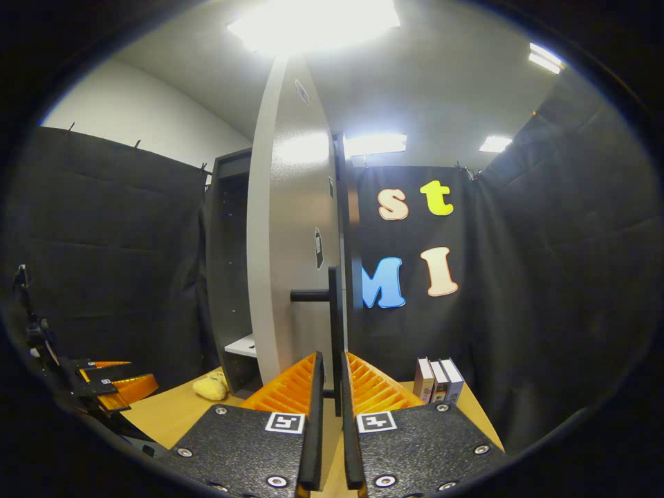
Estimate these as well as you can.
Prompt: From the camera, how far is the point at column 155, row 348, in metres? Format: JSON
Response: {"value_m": 0.747}

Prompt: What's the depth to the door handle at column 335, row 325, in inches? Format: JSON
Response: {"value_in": 5.4}

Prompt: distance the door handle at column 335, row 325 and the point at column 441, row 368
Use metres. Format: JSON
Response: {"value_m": 0.589}

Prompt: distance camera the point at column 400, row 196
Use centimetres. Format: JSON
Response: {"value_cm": 122.0}

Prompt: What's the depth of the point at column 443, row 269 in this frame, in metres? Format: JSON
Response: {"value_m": 1.050}

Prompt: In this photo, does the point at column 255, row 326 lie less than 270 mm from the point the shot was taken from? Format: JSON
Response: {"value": true}

